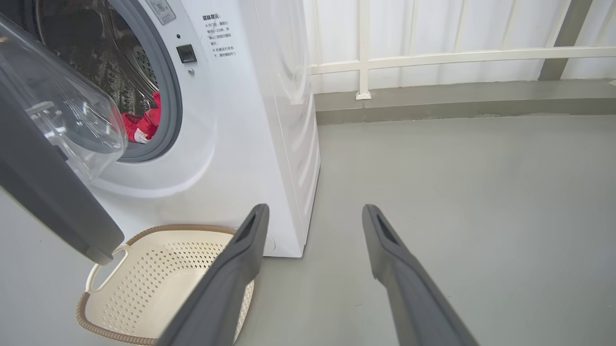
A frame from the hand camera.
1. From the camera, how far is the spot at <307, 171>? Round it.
0.62m
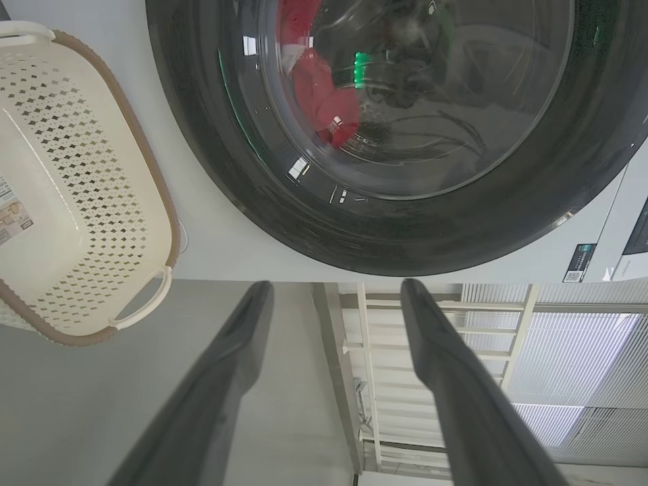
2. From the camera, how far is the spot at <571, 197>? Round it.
0.32m
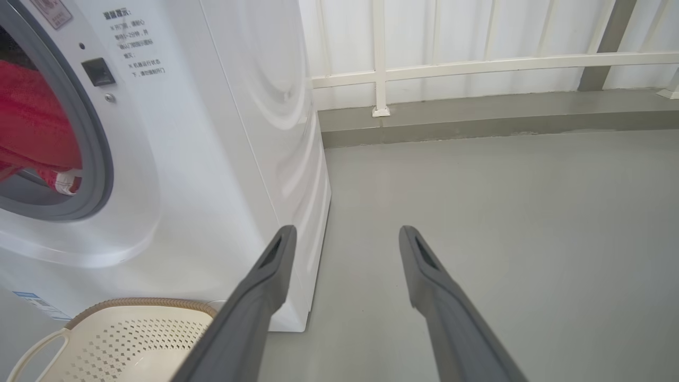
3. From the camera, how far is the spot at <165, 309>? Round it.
0.43m
